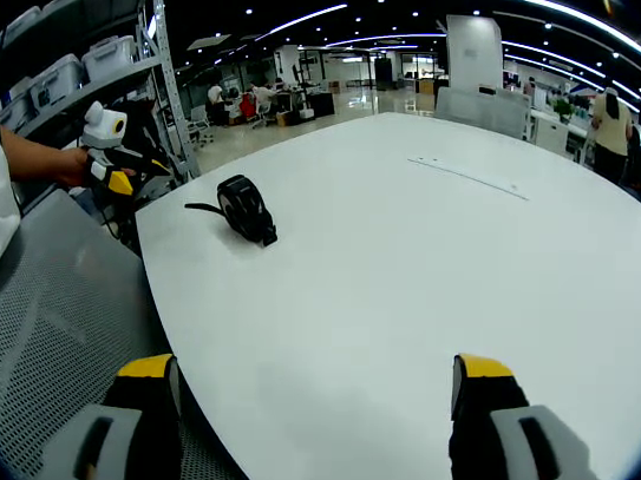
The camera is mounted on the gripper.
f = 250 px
depth check: pixel (x=228, y=348) vs the tape measure near (x=248, y=209), which is farther
Answer in a sentence.
My answer is the tape measure near (x=248, y=209).

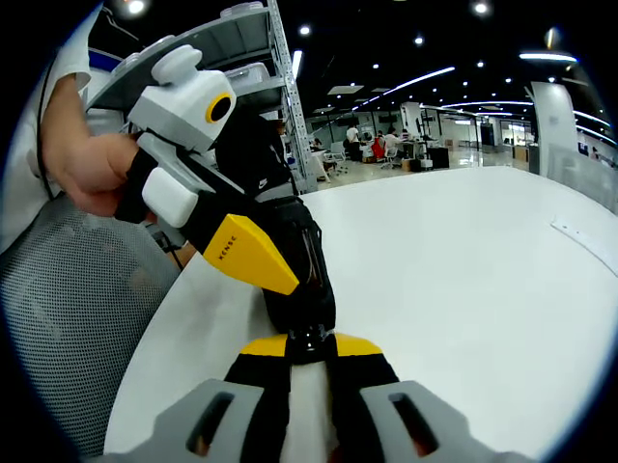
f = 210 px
depth check: pixel (x=326, y=226) vs the case near (x=300, y=271), which is farther
Answer in a sentence.
My answer is pixel (x=326, y=226).

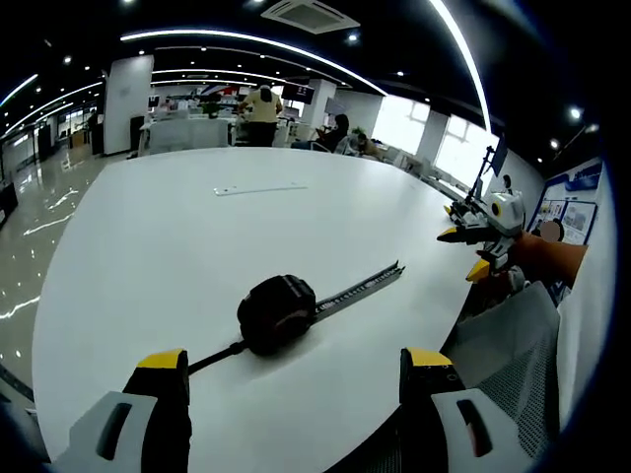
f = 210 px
depth check: pixel (x=162, y=304) vs the case near (x=277, y=313), which is farther
Answer in a sentence.
My answer is pixel (x=162, y=304).

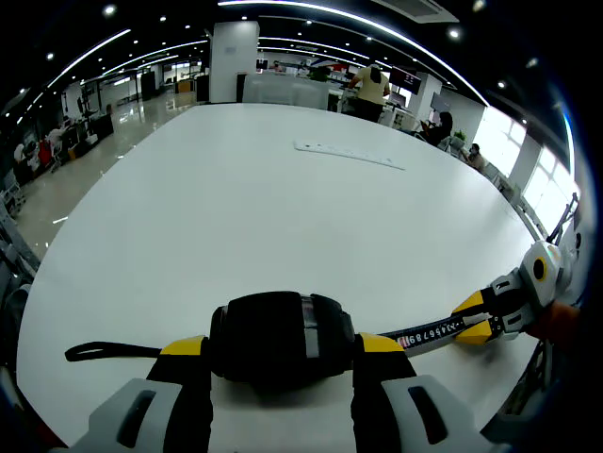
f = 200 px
depth check: pixel (x=241, y=226) vs the black tape measure case near (x=281, y=332), which is farther
Answer in a sentence.
My answer is pixel (x=241, y=226).

